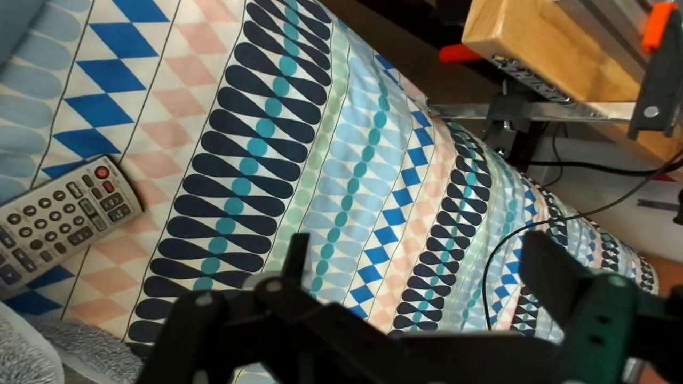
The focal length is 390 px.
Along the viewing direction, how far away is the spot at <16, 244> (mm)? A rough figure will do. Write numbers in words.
two hundred fifty millimetres
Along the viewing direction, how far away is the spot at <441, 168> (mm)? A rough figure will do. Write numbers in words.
four hundred eighty-five millimetres
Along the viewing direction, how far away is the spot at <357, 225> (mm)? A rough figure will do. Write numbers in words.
four hundred thirty-six millimetres
